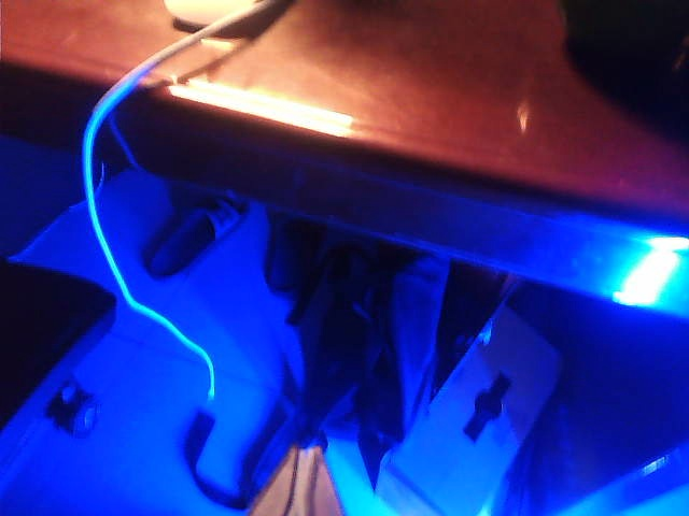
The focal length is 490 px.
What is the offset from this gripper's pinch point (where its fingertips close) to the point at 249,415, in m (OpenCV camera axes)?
(-0.192, 0.263, 0.847)

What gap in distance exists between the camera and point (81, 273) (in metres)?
1.11

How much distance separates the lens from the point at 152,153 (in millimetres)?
280

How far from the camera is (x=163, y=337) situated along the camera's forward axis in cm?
103.6

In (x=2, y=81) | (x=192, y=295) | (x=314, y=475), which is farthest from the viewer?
(x=192, y=295)

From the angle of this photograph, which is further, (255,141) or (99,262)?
(99,262)

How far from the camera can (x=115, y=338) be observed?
103.1 cm

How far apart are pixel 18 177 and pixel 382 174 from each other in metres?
1.07

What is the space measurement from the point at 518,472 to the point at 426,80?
0.66m

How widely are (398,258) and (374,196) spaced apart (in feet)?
1.70

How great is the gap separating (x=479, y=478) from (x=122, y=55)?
658mm

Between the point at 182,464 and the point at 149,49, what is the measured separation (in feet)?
2.65

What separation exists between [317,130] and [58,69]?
148 millimetres

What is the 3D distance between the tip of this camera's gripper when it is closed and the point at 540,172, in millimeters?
173

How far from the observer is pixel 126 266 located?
1.13m

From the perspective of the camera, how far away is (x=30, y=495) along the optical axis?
2.765 feet

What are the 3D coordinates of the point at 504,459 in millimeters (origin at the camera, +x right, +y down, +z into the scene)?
(214, 285, 698)

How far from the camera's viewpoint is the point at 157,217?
4.007 feet

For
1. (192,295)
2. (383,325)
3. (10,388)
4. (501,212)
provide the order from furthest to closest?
(192,295), (383,325), (10,388), (501,212)

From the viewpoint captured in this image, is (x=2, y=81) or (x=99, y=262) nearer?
(x=2, y=81)

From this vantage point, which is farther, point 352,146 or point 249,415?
point 249,415

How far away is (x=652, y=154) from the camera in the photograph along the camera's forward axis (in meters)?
0.23

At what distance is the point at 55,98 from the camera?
0.27 m

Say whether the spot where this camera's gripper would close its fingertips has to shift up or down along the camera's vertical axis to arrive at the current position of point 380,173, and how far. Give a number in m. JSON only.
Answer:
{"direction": "up", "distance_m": 0.079}

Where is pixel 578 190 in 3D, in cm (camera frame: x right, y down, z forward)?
(9.8, -3.0, 21.5)

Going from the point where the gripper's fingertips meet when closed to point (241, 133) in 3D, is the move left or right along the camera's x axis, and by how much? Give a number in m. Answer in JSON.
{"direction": "left", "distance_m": 0.047}

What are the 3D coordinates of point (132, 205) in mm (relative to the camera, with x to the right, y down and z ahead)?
(-558, -135, 1241)
